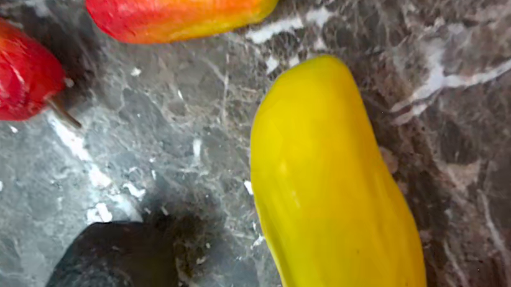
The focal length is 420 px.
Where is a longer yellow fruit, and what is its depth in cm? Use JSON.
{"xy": [337, 222], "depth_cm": 14.0}
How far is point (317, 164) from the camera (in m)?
0.143
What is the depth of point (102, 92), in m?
0.191
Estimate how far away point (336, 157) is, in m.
0.144
